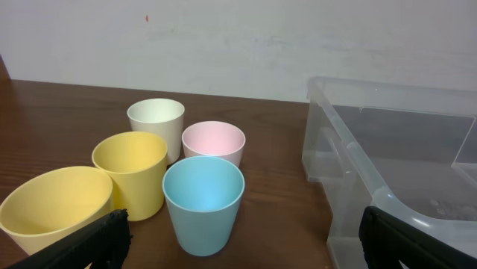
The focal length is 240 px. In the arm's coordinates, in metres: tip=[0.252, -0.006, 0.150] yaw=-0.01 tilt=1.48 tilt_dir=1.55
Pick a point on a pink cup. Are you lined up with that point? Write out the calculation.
Pink cup: pixel (212, 138)
Spot straight below the gripper: below the picture
Gap right in the picture ~ -0.027 m
Gap up in the picture ~ 0.248 m
Picture right, in the arm's axes = (cos(yaw), sin(yaw)) = (cos(-0.01), sin(-0.01)) = (1.000, -0.010)
Picture up, in the arm's axes = (-sin(yaw), cos(yaw)) = (0.010, 1.000)
Move = gap right * picture right + gap up * picture up = -0.027 * (1.000, -0.010) + 0.248 * (0.010, 1.000) = (-0.025, 0.248) m
Target = tip + move = (0.252, -0.006) + (-0.025, 0.248) = (0.227, 0.242) m
Length of the move = sqrt((-0.025)**2 + 0.248**2) = 0.249 m
Lined up (within 0.02 m)? 0.249 >= 0.02, so no
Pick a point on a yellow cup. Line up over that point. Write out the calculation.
Yellow cup: pixel (130, 153)
Spot straight below the gripper: below the picture
Gap right in the picture ~ -0.129 m
Gap up in the picture ~ 0.191 m
Picture right, in the arm's axes = (cos(yaw), sin(yaw)) = (cos(-0.01), sin(-0.01)) = (1.000, -0.010)
Picture up, in the arm's axes = (-sin(yaw), cos(yaw)) = (0.010, 1.000)
Move = gap right * picture right + gap up * picture up = -0.129 * (1.000, -0.010) + 0.191 * (0.010, 1.000) = (-0.127, 0.192) m
Target = tip + move = (0.252, -0.006) + (-0.127, 0.192) = (0.125, 0.186) m
Length of the move = sqrt((-0.127)**2 + 0.192**2) = 0.230 m
Lined up already (within 0.02 m)? 0.230 >= 0.02, so no
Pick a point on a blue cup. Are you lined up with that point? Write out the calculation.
Blue cup: pixel (204, 181)
Spot straight below the gripper: below the picture
Gap right in the picture ~ -0.027 m
Gap up in the picture ~ 0.146 m
Picture right, in the arm's axes = (cos(yaw), sin(yaw)) = (cos(-0.01), sin(-0.01)) = (1.000, -0.010)
Picture up, in the arm's axes = (-sin(yaw), cos(yaw)) = (0.010, 1.000)
Move = gap right * picture right + gap up * picture up = -0.027 * (1.000, -0.010) + 0.146 * (0.010, 1.000) = (-0.026, 0.146) m
Target = tip + move = (0.252, -0.006) + (-0.026, 0.146) = (0.226, 0.140) m
Length of the move = sqrt((-0.026)**2 + 0.146**2) = 0.148 m
Lined up (within 0.02 m)? 0.148 >= 0.02, so no
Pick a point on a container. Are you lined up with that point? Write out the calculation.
Container: pixel (390, 155)
Spot straight below the gripper: below the picture
Gap right in the picture ~ 0.279 m
Gap up in the picture ~ 0.275 m
Picture right, in the arm's axes = (cos(yaw), sin(yaw)) = (cos(-0.01), sin(-0.01)) = (1.000, -0.010)
Picture up, in the arm's axes = (-sin(yaw), cos(yaw)) = (0.010, 1.000)
Move = gap right * picture right + gap up * picture up = 0.279 * (1.000, -0.010) + 0.275 * (0.010, 1.000) = (0.282, 0.272) m
Target = tip + move = (0.252, -0.006) + (0.282, 0.272) = (0.534, 0.266) m
Length of the move = sqrt(0.282**2 + 0.272**2) = 0.392 m
Lined up (within 0.02 m)? 0.392 >= 0.02, so no
